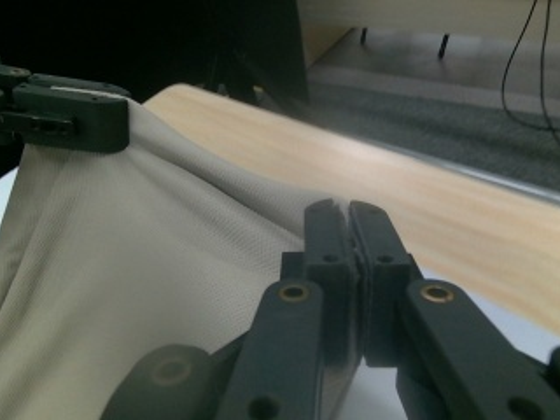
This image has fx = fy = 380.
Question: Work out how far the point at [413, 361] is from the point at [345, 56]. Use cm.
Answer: 188.1

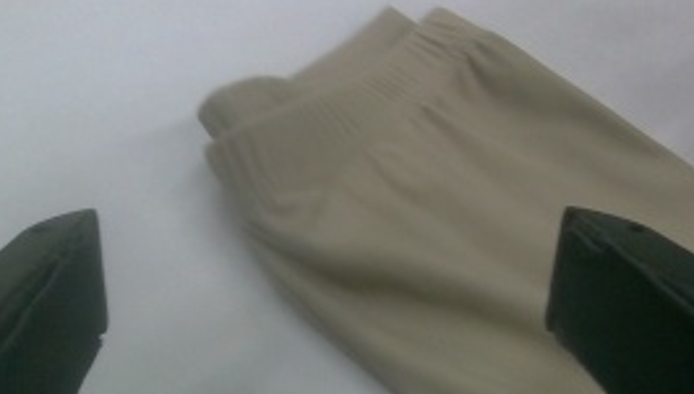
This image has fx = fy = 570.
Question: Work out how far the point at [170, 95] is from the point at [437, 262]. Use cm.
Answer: 11.7

